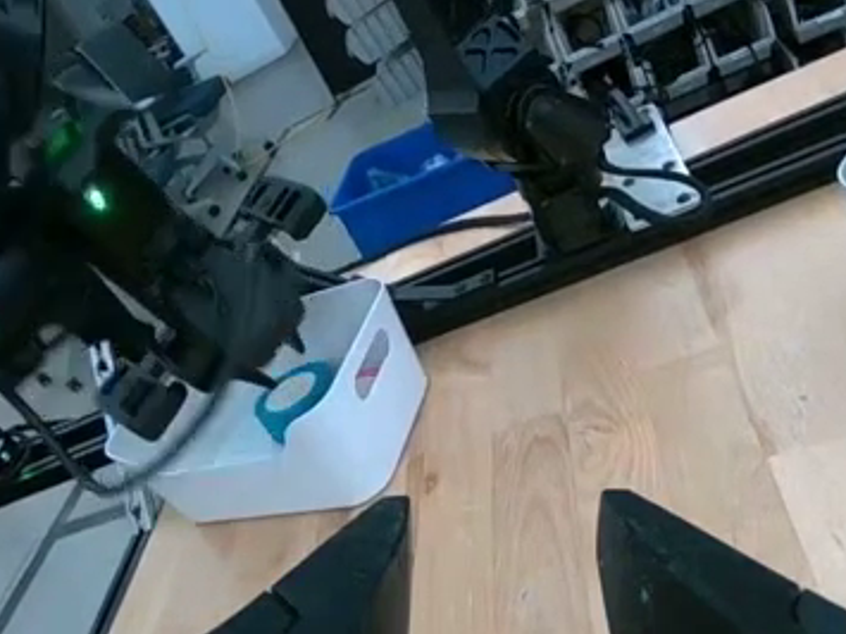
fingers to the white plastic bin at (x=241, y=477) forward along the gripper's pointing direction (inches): 13.5
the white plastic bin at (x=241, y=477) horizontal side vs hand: left
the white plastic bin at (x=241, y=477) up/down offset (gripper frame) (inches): down: 6.5
